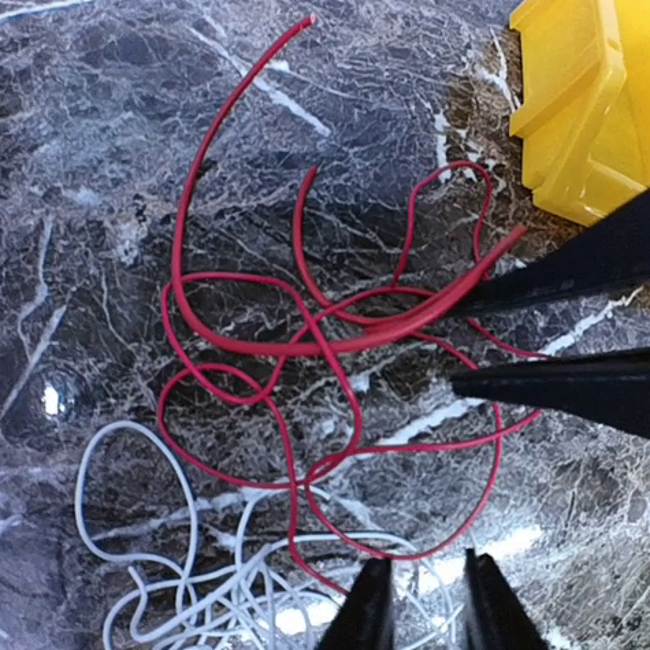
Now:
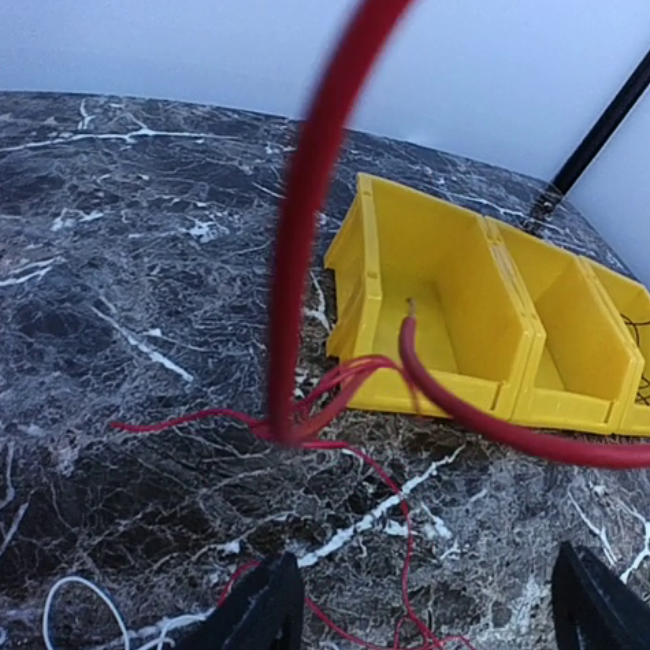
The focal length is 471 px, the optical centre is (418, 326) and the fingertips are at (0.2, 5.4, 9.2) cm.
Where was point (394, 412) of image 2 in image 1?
[578, 224]
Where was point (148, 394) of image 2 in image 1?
[262, 148]
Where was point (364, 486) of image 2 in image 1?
[535, 316]
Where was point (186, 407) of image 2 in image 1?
[317, 170]
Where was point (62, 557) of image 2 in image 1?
[110, 389]
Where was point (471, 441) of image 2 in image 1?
[649, 285]
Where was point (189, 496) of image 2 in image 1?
[308, 302]
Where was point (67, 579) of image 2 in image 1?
[115, 425]
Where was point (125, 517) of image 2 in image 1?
[209, 329]
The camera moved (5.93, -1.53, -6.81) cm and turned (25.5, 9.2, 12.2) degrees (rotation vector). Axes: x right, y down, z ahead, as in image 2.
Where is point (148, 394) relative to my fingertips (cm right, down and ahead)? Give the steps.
Match in image 1: (262, 148)
Lens distortion: too large to triangulate
Estimated depth ≈ 23.3 cm
Right of the camera ≈ -15.2 cm
Down from the camera ≈ 3.9 cm
Offset = (right, down, depth) - fingertips = (-15.2, 3.9, 23.3) - (0.2, 5.4, 9.2) = (-15.4, -1.5, 14.1) cm
If I closed now, would that point be between the fingertips? no
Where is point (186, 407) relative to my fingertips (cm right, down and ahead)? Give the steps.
Match in image 1: (317, 170)
Lens distortion: too large to triangulate
Estimated depth ≈ 24.2 cm
Right of the camera ≈ -13.1 cm
Down from the camera ≈ 4.6 cm
Offset = (right, down, depth) - fingertips = (-13.1, 4.6, 24.2) - (0.2, 5.4, 9.2) = (-13.3, -0.8, 15.0) cm
If I closed now, would that point be between the fingertips? no
